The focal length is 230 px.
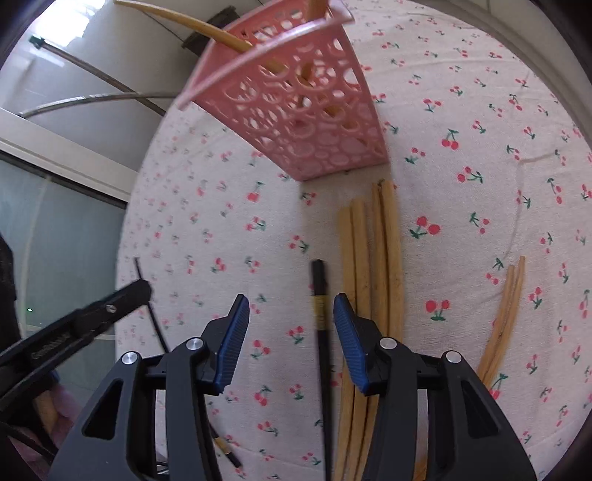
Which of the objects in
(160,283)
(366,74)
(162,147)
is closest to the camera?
(366,74)

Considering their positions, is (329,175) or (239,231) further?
(239,231)

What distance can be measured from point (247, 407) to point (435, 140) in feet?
0.750

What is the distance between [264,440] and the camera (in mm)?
123

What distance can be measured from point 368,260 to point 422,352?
0.198 feet

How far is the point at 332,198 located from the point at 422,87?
0.396 feet

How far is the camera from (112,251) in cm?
33.9

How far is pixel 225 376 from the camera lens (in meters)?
0.069

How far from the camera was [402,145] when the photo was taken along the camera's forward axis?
126 millimetres

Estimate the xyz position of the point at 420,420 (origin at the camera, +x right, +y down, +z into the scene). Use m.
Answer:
(0.072, 0.098, 0.084)

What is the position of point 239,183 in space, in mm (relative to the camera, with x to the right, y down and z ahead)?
(-45, -53, 188)

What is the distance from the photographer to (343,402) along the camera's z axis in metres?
0.106

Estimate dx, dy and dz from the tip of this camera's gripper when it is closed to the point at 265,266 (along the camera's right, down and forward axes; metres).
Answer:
(-0.020, -0.022, 0.027)

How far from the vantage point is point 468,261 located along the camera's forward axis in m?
0.095

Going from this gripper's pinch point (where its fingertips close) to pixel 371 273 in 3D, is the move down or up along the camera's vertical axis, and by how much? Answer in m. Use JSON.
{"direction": "up", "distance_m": 0.021}

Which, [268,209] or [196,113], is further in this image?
[196,113]

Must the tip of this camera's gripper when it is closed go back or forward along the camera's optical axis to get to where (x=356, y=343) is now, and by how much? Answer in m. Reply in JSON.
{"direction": "back", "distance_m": 0.050}

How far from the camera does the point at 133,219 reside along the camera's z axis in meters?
0.302

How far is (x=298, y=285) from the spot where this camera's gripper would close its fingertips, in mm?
17

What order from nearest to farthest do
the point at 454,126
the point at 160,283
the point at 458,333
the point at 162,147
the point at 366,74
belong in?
the point at 458,333 → the point at 454,126 → the point at 366,74 → the point at 160,283 → the point at 162,147

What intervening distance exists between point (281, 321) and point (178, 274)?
12.5 cm

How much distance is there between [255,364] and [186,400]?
10.1 cm

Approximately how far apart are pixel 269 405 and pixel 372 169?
17.3 centimetres

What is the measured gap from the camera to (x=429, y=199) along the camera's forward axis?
11.2cm

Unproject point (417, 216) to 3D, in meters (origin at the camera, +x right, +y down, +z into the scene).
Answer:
(0.071, -0.016, 0.114)

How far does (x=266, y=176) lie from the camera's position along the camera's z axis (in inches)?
6.92

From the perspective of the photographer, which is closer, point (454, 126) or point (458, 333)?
point (458, 333)
